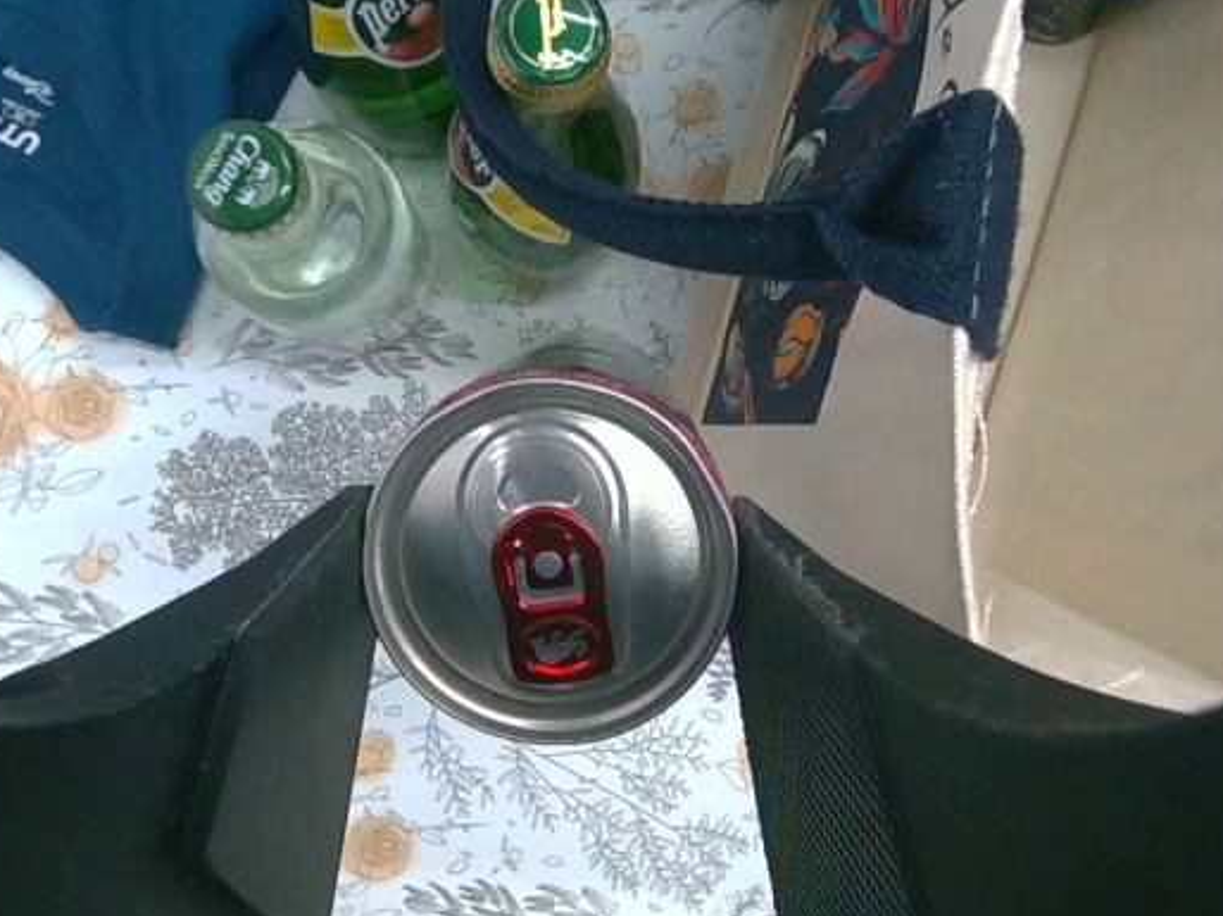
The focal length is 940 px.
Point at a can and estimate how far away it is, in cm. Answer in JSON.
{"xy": [548, 538], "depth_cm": 12.4}
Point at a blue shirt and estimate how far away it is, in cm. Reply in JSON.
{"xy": [27, 63], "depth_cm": 36.7}
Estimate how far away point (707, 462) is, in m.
0.126
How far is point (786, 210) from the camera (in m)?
0.149
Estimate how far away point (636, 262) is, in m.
0.391
